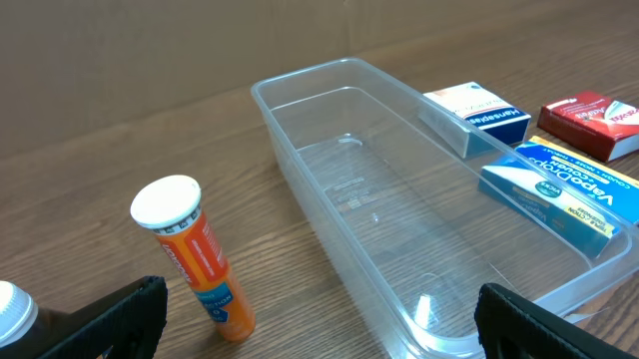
1. If this photo were flipped top-to-bottom, on which side of centre would the container at pixel (422,237) be: left or right?
right
2. If the image centre were the origin and the x-axis pointed right, would the red box at pixel (593,121)'s x value be negative or positive?
positive
